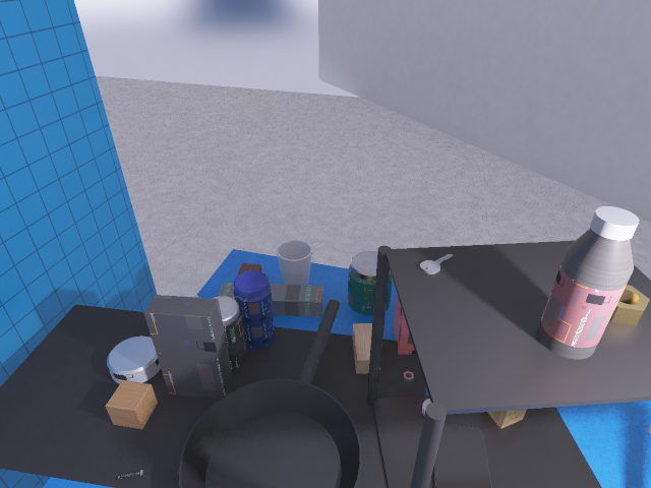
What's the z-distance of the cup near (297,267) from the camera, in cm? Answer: 88.8 centimetres
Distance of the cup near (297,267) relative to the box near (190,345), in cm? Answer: 28.9 centimetres
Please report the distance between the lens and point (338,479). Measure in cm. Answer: 61.1 centimetres
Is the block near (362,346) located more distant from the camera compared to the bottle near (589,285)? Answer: yes
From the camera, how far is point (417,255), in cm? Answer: 54.0 centimetres
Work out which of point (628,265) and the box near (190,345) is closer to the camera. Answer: point (628,265)
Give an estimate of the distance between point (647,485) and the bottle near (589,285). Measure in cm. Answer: 43.9 centimetres
